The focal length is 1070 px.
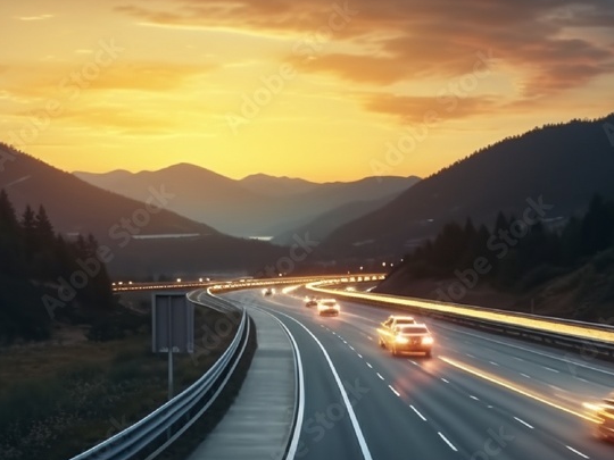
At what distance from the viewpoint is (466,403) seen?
2981 cm

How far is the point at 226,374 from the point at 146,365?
13203 mm

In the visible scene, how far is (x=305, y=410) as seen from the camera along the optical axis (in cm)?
2890

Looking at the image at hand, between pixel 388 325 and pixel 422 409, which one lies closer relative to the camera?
pixel 422 409

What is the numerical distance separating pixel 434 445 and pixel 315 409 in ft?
25.5

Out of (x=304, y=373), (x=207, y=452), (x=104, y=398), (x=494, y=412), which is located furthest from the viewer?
(x=304, y=373)

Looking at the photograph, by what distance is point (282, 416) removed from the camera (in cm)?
2774

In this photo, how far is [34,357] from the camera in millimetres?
67330

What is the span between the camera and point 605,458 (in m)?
20.2

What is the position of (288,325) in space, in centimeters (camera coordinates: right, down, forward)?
(-137, 705, 7893)

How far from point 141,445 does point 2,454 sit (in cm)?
369

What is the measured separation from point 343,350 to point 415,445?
3192 cm

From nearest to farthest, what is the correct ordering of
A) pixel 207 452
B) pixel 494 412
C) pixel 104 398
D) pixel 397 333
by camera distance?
pixel 207 452 < pixel 494 412 < pixel 104 398 < pixel 397 333

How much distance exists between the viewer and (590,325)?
194ft

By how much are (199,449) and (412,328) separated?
93.3 feet

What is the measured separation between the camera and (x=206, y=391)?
91.0 feet

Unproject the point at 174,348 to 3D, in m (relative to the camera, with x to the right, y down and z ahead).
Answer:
(-3.00, 2.69, 24.45)

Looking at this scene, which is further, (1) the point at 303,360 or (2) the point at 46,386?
(1) the point at 303,360

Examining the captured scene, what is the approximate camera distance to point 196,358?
51.6 metres

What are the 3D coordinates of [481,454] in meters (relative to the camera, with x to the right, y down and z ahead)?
(3.35, 4.33, 20.39)

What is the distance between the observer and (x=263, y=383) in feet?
123

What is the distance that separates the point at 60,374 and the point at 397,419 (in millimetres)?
23828
